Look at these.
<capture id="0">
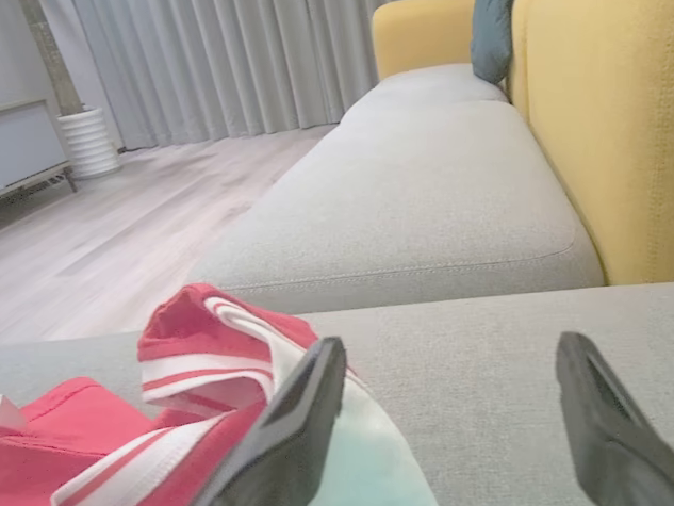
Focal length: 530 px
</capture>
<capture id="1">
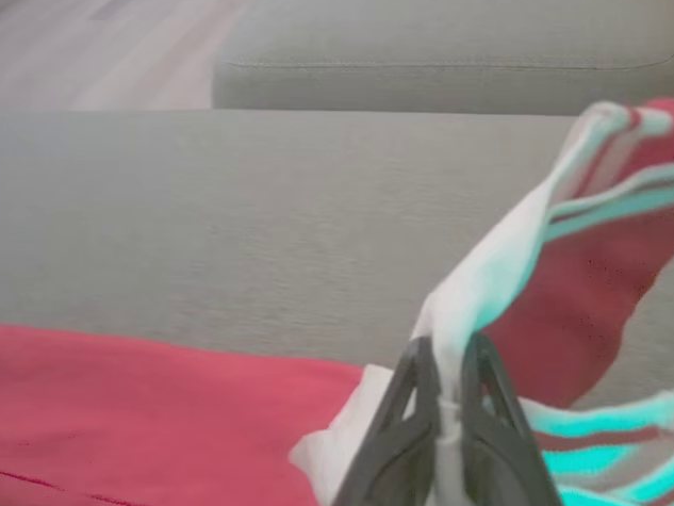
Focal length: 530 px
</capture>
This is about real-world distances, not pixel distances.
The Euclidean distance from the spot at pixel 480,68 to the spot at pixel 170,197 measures 0.33 m.
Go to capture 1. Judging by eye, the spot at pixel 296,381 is 0.25 m from the camera.
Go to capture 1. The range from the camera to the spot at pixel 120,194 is 0.42 m.
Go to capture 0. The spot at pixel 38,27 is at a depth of 3.34 m.
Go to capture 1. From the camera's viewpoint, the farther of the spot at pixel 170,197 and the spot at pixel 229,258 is the spot at pixel 170,197.
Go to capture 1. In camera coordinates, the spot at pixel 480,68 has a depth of 0.54 m.
